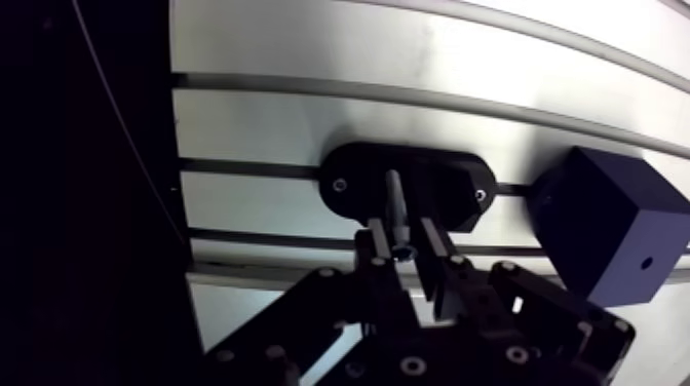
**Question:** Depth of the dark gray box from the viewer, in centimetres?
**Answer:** 17.4 centimeters

